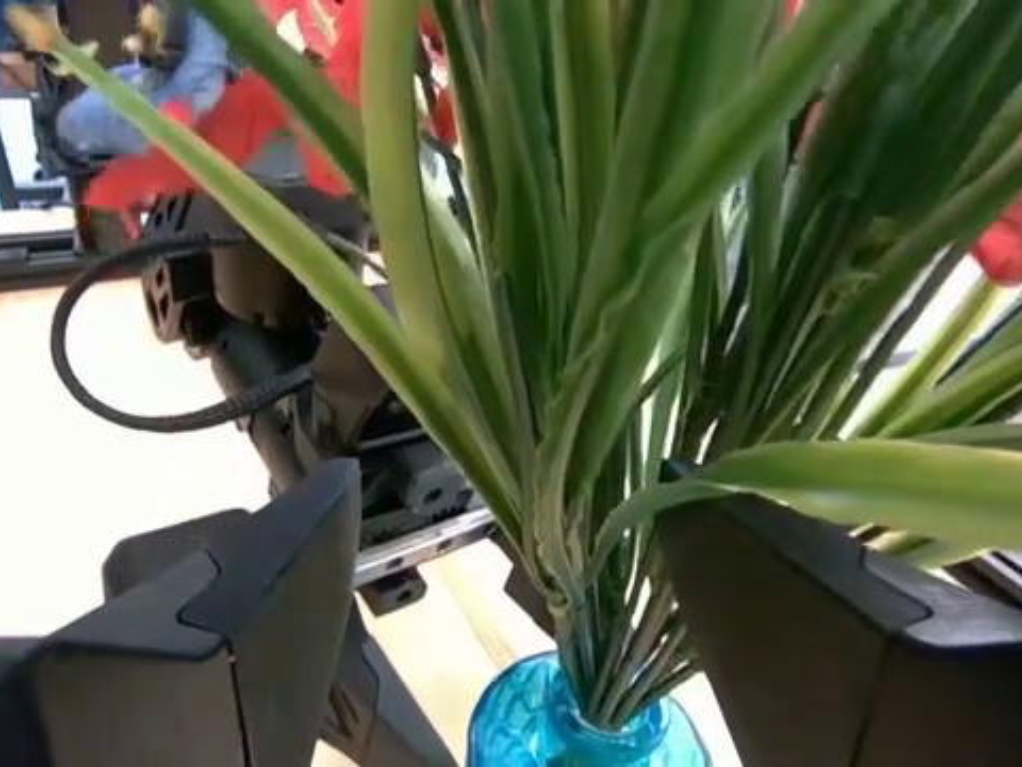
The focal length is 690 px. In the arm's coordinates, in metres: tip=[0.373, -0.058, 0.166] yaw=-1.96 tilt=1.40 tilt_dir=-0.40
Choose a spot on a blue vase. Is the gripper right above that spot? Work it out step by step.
Blue vase: pixel (529, 727)
Where the gripper would land: (527, 494)
Error right in the picture ≈ 0.014 m
Error up in the picture ≈ 0.025 m (measured in the arm's xy plane; from this camera angle, the point appears below the landing spot)
Picture right, in the arm's axes = (cos(yaw), sin(yaw)) = (cos(-1.96), sin(-1.96)) = (-0.379, -0.925)
Picture up, in the arm's axes = (-sin(yaw), cos(yaw)) = (0.925, -0.379)
Move = error right × picture right + error up × picture up = 0.014 × (-0.379, -0.925) + 0.025 × (0.925, -0.379) = (0.018, -0.022) m
Target = tip + move = (0.373, -0.058) + (0.018, -0.022) = (0.391, -0.080) m
Distance to move = √(0.018² + (-0.022)²) = 0.028 m
Lined up (within 0.02 m)? 0.028 ≥ 0.02, so no
